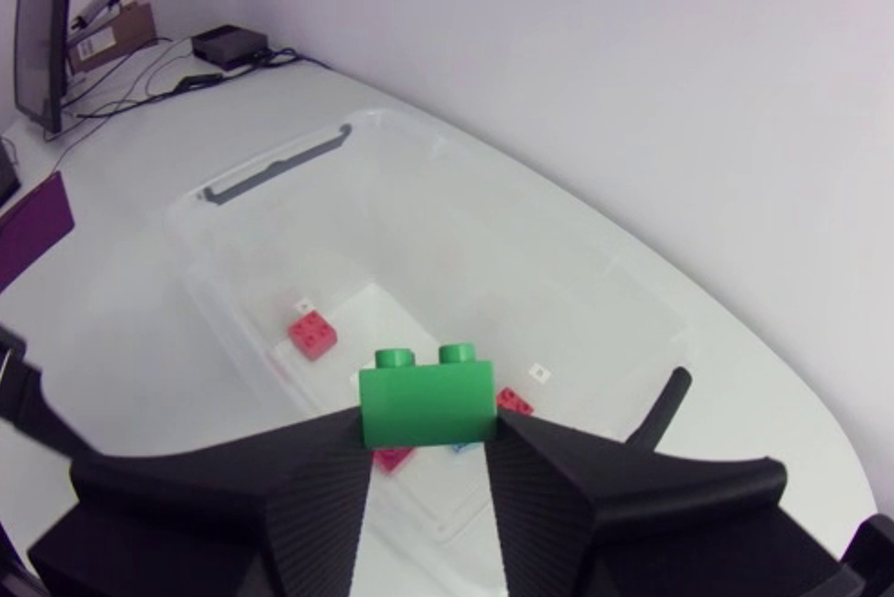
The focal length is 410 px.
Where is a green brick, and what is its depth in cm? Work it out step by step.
Pixel: (428, 392)
Edges: (359, 401), (496, 393)
Size in the image = sqrt((496 - 359)^2 + (401 - 393)^2) = 137 px
Physical size: about 3.3 cm
Distance from the camera = focal length * physical size / size in the image = 410 * 3.3 / 137 = 9.9 cm
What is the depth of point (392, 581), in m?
0.256
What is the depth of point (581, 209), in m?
0.519
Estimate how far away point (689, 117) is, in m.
0.366
